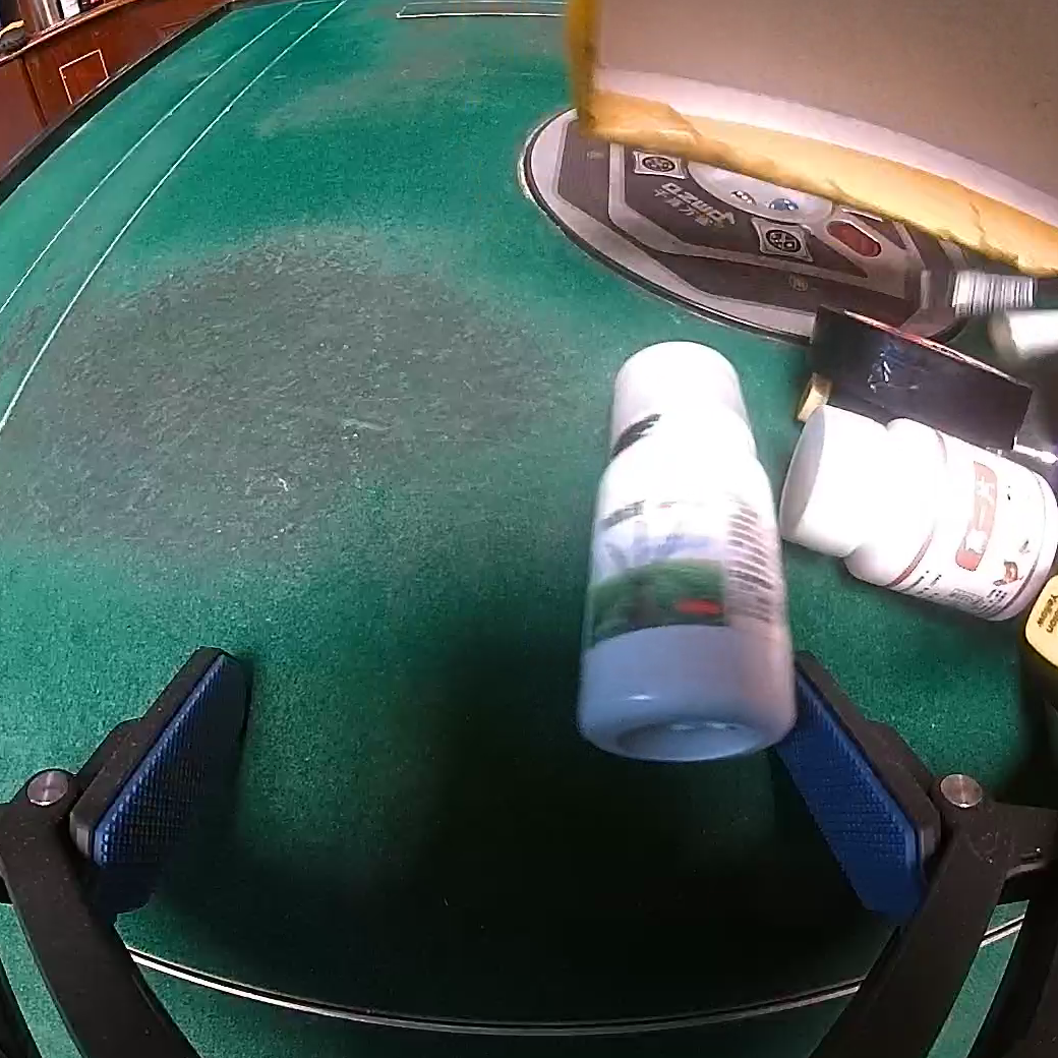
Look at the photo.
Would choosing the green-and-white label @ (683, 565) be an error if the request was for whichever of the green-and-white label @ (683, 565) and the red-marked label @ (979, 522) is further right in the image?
yes
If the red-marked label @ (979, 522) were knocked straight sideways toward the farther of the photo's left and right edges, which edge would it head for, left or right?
left
